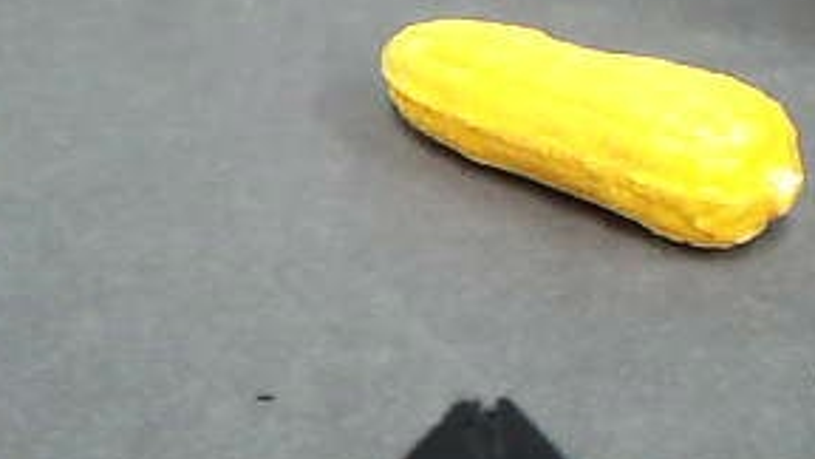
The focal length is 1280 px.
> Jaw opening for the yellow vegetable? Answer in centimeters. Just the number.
4.1
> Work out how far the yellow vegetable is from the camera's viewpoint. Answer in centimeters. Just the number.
32.7
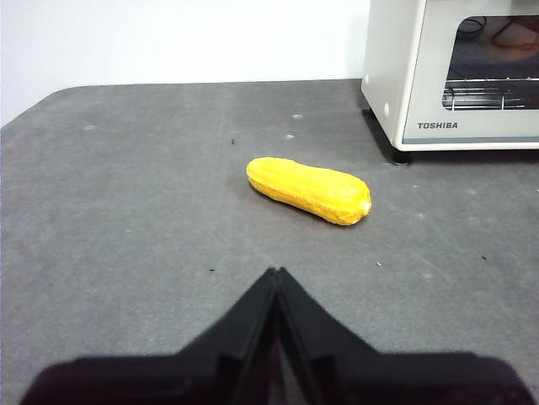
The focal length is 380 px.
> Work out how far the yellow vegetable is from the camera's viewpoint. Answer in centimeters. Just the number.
33.0
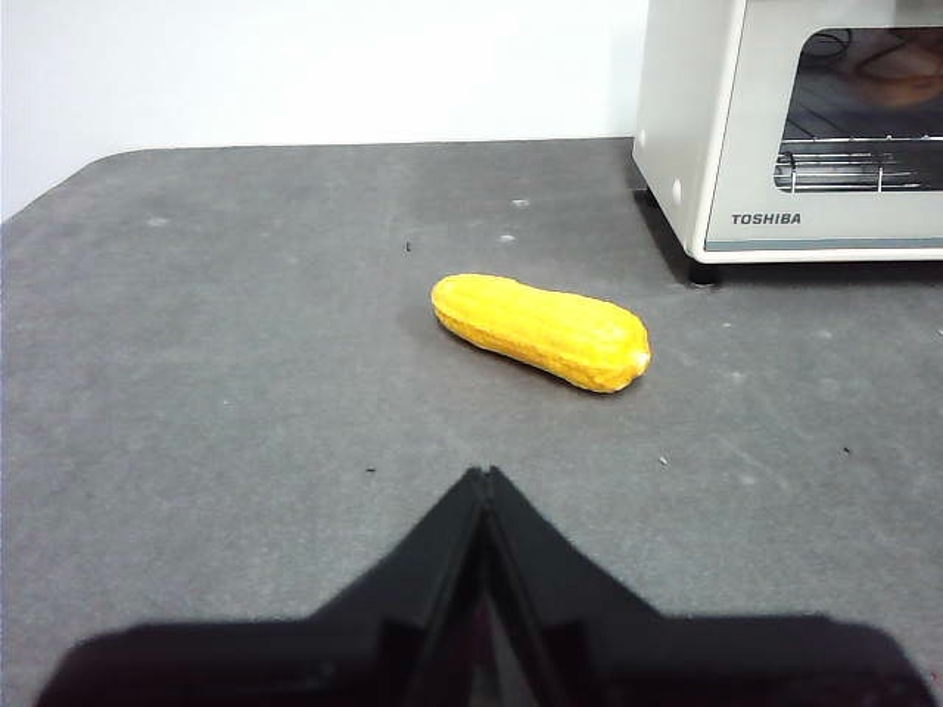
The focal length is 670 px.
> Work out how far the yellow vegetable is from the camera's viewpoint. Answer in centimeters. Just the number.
32.8
